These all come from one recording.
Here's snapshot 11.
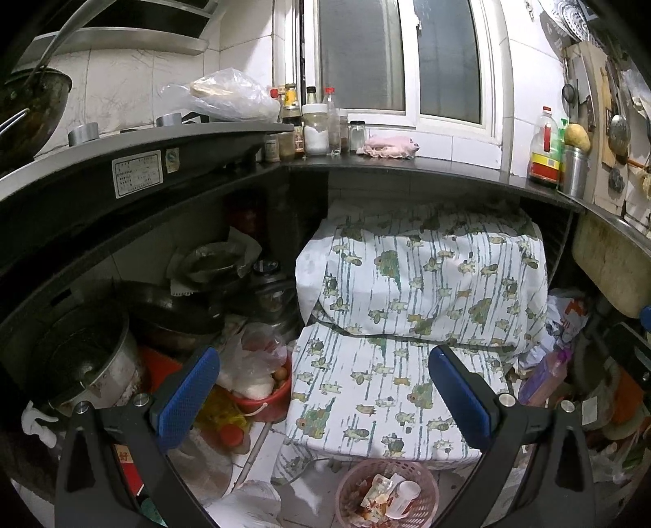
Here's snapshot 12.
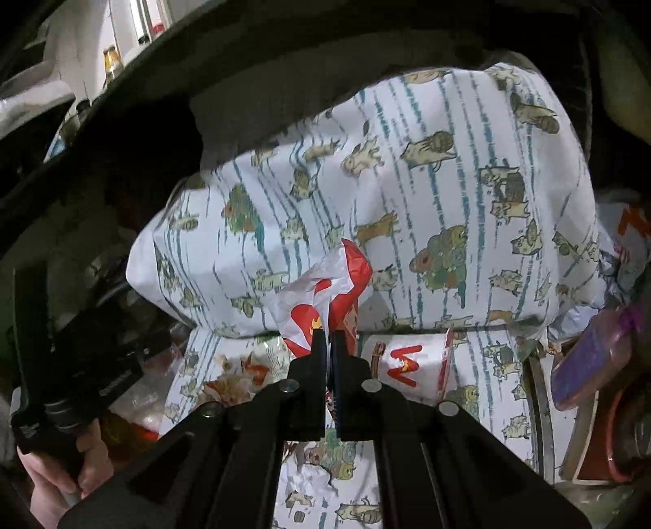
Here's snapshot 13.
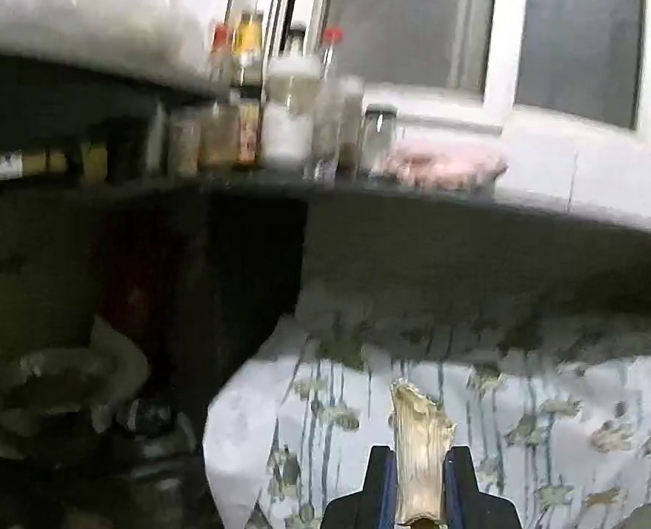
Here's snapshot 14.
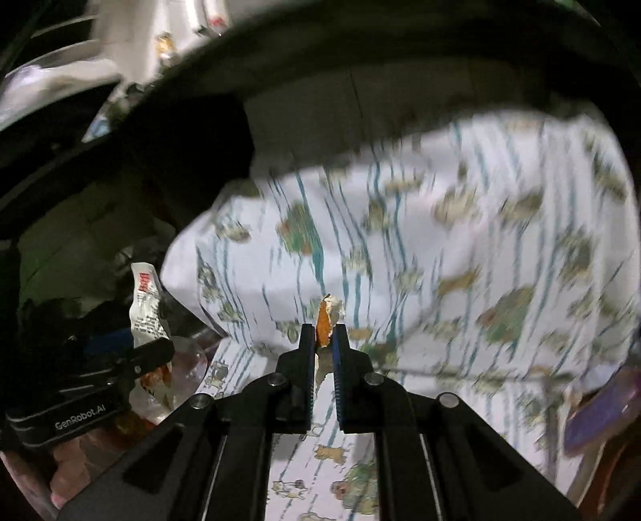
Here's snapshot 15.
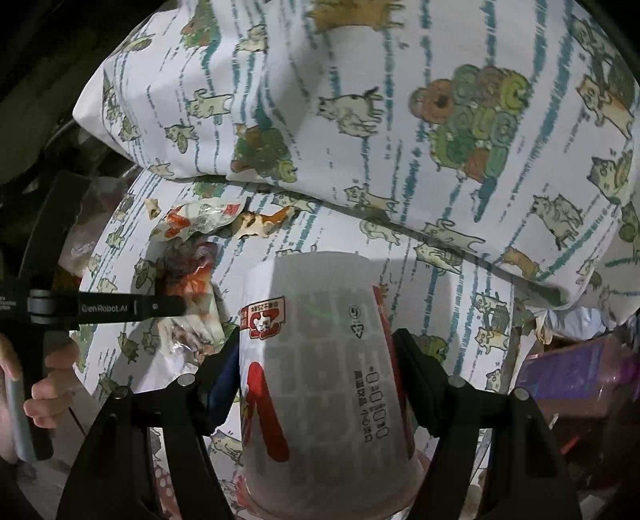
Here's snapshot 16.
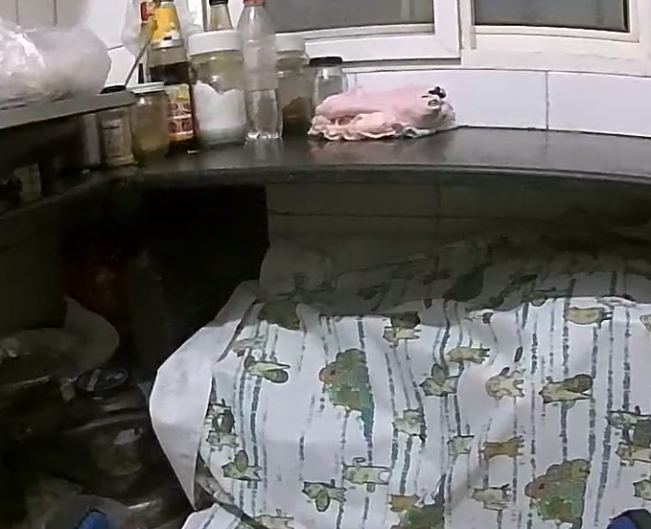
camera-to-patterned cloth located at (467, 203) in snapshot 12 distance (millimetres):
198
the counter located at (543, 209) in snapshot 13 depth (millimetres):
348
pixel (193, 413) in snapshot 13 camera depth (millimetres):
521
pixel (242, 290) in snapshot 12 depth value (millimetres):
342
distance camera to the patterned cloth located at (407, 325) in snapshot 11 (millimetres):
628
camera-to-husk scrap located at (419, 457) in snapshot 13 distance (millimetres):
114
